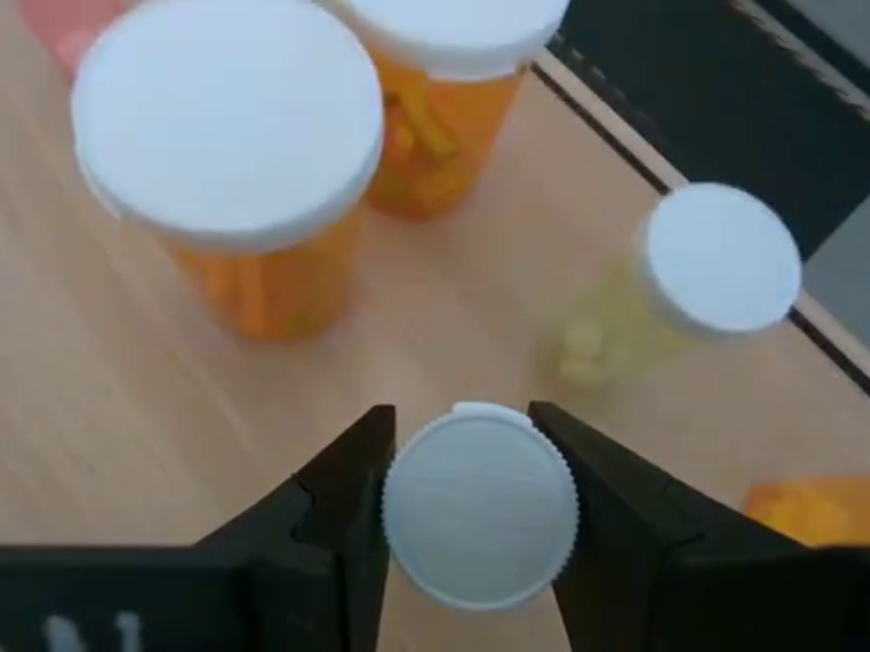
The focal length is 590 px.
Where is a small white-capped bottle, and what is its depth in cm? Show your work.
Location: (481, 504)
Edges: (404, 567), (559, 451)
Apparent size = √((559 - 404)² + (567 - 451)²) = 194 px
Physical size ≈ 2.7 cm
Depth = focal length · physical size / apparent size = 590 · 2.7 / 194 = 8.2 cm
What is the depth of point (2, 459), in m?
0.13
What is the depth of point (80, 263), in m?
0.15
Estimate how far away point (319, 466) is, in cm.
7.8
